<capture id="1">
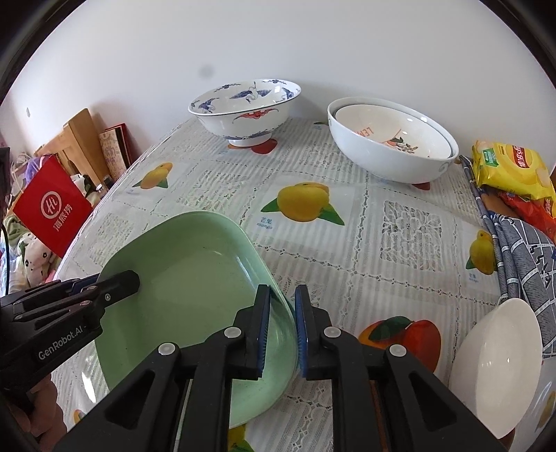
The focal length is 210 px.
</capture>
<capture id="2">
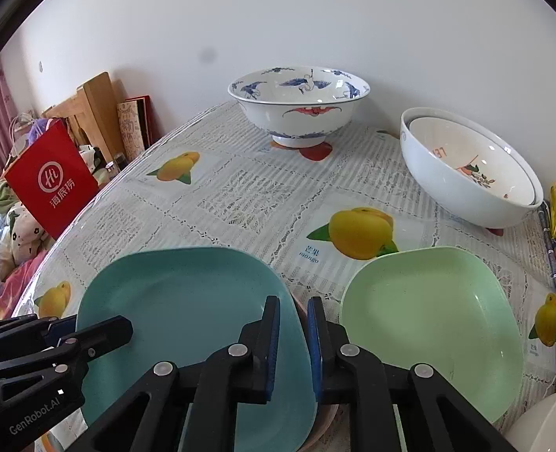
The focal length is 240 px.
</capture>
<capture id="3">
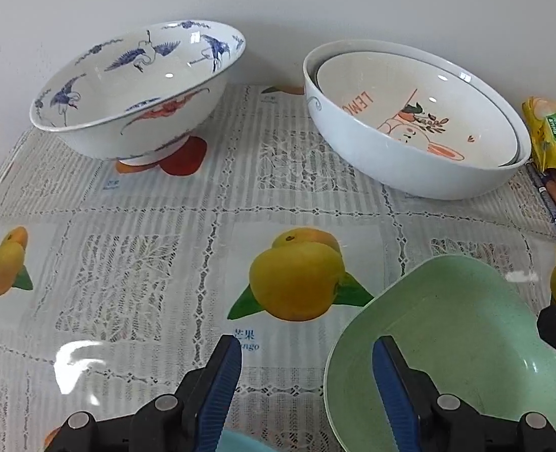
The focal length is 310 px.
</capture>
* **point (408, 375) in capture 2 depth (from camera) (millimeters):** 58
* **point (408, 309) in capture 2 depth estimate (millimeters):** 157
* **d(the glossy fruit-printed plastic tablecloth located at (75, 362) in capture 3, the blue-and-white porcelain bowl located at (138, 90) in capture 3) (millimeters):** 251
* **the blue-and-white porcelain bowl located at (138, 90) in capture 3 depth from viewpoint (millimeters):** 271
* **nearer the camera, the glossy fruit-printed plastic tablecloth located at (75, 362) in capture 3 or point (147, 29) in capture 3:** glossy fruit-printed plastic tablecloth located at (75, 362) in capture 3
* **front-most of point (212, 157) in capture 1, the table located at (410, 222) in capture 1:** table located at (410, 222) in capture 1
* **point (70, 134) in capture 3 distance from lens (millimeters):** 160
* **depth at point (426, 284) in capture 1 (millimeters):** 172
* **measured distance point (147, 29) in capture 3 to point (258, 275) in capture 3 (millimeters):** 272
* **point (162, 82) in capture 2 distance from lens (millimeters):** 507
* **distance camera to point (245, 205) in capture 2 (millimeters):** 241
